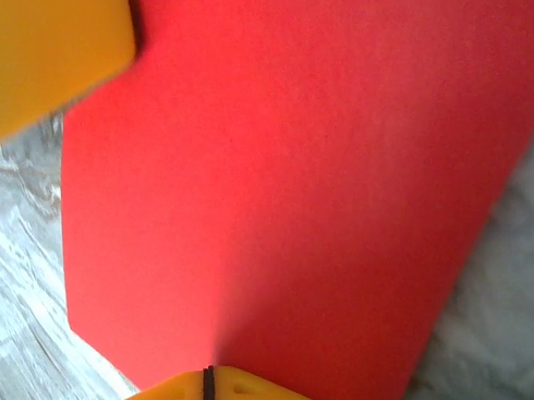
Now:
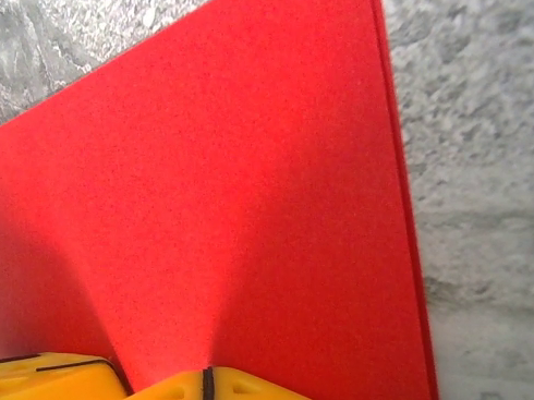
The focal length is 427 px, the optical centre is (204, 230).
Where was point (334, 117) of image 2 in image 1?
moved
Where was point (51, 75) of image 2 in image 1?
out of view
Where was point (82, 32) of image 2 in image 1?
out of view
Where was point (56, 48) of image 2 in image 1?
out of view
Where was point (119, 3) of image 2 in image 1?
out of view
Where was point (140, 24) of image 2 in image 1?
out of view
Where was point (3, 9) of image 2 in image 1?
out of view
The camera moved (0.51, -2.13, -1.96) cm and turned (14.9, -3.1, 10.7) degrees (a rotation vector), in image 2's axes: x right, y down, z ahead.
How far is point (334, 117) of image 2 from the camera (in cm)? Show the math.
In image 1: it moved, so can't triangulate
Estimated depth: about 6.1 cm
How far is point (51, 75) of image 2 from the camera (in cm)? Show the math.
In image 1: out of view, so can't triangulate
Estimated depth: about 11.0 cm
